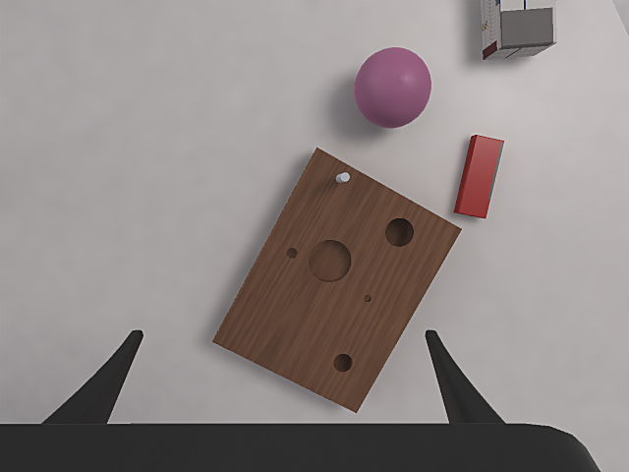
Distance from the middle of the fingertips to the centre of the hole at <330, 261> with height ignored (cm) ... 3.3 centimeters
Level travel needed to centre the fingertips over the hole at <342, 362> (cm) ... 9.7 centimeters
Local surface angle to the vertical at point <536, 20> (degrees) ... 90 degrees
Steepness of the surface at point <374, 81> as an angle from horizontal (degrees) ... 39 degrees
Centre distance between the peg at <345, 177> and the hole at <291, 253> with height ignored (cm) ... 6.8 centimeters
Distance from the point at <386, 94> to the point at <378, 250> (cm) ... 11.6 centimeters
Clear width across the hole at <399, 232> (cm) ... 2.3 centimeters
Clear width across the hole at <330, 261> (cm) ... 3.4 centimeters
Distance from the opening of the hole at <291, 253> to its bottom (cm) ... 0.4 centimeters
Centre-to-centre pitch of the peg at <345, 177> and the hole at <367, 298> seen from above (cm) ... 9.7 centimeters
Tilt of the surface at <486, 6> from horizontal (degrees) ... 90 degrees
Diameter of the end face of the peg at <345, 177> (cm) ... 0.6 centimeters
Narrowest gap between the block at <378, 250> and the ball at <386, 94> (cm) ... 3.6 centimeters
